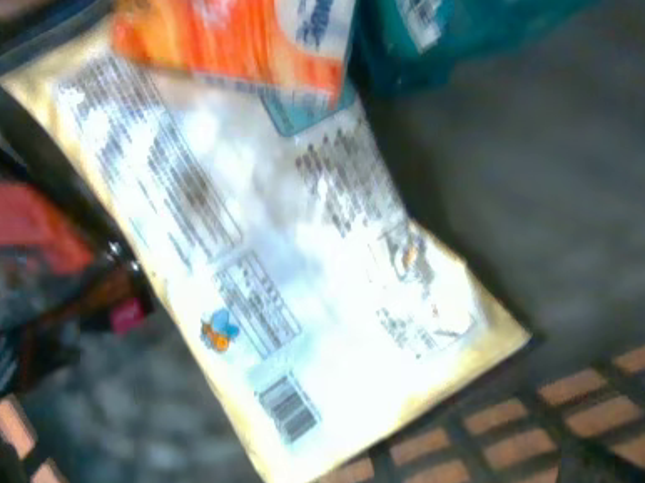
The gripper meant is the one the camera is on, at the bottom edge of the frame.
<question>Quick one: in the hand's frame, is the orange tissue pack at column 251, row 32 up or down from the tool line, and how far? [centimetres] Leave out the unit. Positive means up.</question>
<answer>6.7</answer>
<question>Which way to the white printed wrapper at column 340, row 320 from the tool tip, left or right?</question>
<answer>right</answer>
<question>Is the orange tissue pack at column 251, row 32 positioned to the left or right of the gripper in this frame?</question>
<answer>left</answer>
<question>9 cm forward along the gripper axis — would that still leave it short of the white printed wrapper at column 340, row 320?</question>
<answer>yes</answer>
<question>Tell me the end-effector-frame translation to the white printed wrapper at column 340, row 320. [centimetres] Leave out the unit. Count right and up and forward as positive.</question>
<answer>(1.9, -3.9, 11.9)</answer>
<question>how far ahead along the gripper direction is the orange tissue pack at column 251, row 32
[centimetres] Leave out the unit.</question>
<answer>10.8</answer>
